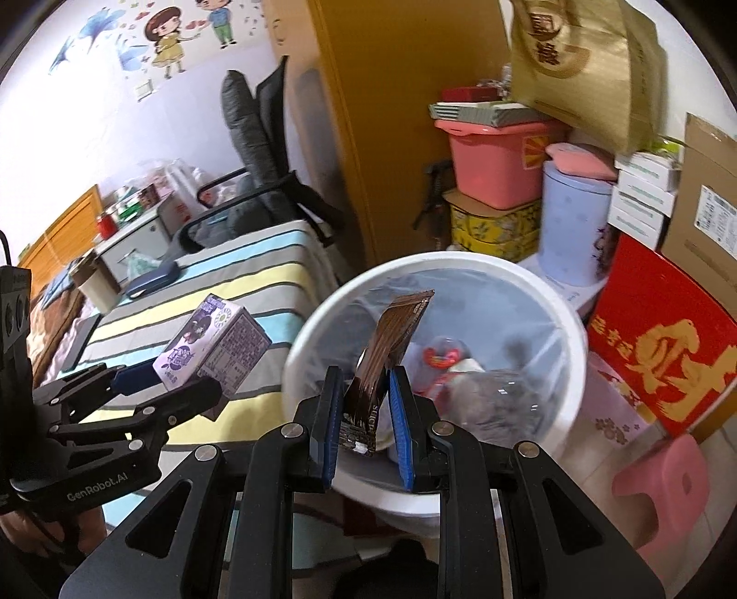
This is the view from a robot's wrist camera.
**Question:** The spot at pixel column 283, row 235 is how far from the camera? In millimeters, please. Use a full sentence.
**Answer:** Relative to the camera, the spot at pixel column 283, row 235 sits at a depth of 457 mm.

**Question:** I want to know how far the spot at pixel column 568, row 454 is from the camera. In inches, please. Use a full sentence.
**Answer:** In this image, the depth of the spot at pixel column 568, row 454 is roughly 19.6 in.

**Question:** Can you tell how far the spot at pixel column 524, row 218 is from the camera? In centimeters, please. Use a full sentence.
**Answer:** The spot at pixel column 524, row 218 sits 59.4 cm from the camera.

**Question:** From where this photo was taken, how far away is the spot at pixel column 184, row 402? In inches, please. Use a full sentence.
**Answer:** The estimated depth of the spot at pixel column 184, row 402 from the camera is 4.6 in.

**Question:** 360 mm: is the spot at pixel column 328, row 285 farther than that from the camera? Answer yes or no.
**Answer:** Yes.

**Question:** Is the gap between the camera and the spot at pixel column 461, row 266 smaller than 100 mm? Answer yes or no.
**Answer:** No.

